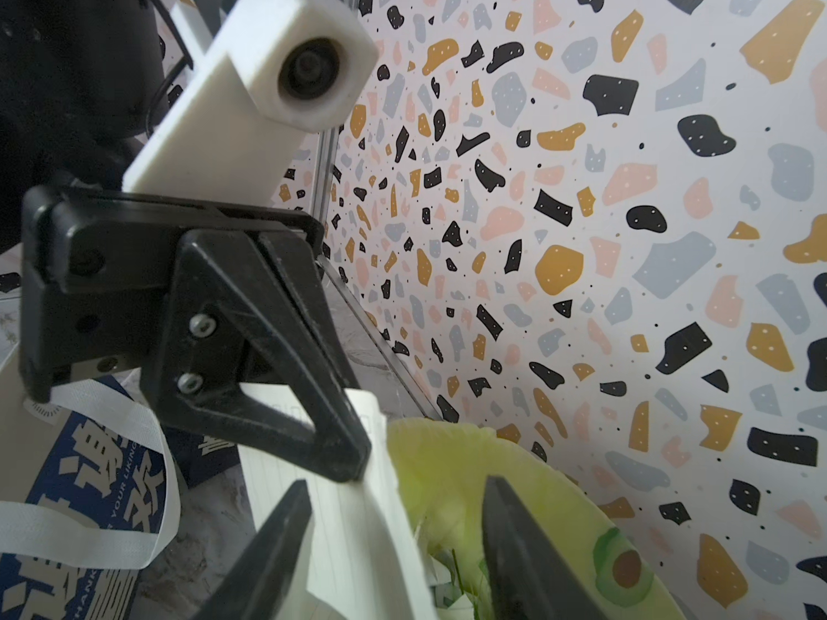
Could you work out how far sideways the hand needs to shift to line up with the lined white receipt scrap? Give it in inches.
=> left by 0.4
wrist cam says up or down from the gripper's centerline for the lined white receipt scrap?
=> down
